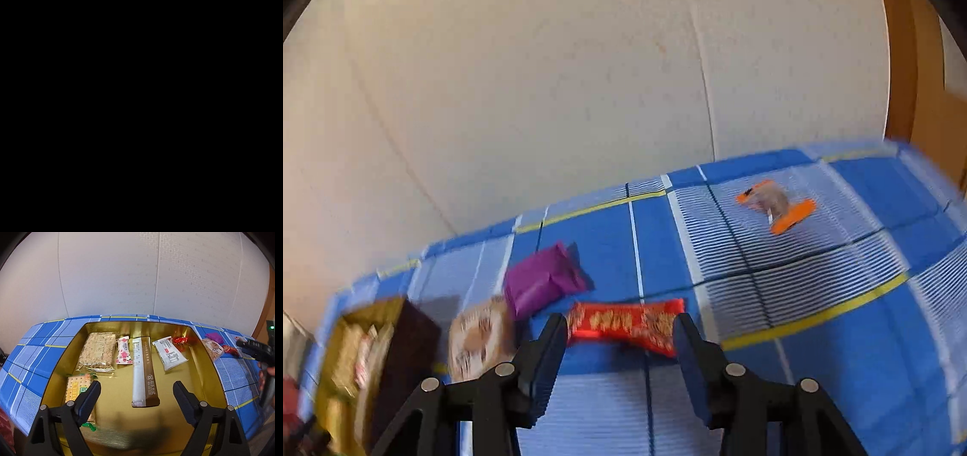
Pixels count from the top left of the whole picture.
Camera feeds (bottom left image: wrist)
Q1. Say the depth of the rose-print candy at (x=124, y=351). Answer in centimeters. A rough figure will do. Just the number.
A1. 23

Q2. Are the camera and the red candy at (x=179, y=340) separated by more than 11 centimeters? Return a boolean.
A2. true

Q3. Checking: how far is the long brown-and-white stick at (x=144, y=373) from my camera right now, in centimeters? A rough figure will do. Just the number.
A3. 19

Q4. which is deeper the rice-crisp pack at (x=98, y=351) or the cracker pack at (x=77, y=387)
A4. rice-crisp pack

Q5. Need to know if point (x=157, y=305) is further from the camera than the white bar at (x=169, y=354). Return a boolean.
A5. true

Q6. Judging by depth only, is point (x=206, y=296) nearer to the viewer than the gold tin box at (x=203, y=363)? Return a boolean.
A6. false

